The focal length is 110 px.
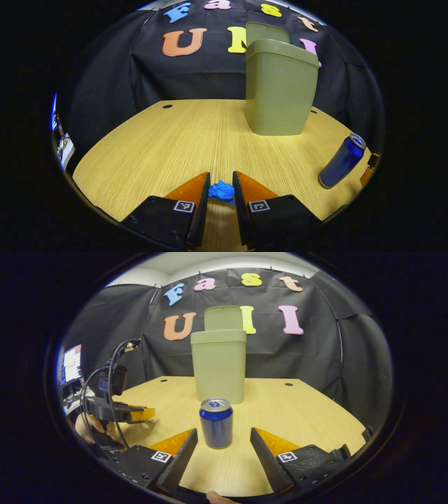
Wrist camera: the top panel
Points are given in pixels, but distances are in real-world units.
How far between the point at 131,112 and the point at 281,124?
0.87m

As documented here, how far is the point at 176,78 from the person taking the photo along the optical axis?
59.0 cm

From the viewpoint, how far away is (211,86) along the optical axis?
638 millimetres

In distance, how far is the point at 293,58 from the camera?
0.16m

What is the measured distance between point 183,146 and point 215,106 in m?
0.31

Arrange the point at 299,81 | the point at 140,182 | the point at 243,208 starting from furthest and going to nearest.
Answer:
the point at 299,81 > the point at 140,182 > the point at 243,208

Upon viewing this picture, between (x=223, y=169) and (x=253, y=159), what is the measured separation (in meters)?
0.07

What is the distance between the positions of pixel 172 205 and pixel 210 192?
6.3cm

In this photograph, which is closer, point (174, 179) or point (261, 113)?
point (174, 179)

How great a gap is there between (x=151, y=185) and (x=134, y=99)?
763 mm

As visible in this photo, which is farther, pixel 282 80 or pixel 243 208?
pixel 282 80

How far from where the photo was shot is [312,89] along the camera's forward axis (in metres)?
0.20

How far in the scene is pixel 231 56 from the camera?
544 millimetres

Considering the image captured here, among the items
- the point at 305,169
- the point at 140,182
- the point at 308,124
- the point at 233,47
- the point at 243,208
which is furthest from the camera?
the point at 233,47

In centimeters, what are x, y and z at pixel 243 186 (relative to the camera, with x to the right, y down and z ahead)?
(2.2, 7.1, 10.7)

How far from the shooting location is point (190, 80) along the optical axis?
60.6cm

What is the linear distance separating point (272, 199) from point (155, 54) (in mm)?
884

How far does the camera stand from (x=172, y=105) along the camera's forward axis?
0.54 metres

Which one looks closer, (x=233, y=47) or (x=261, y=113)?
(x=261, y=113)

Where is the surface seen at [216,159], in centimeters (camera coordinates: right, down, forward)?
(-1.2, 6.6, 21.1)

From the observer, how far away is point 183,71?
571 mm

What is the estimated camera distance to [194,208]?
63 millimetres

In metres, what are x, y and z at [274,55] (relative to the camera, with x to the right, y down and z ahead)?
(0.110, -0.178, 0.170)
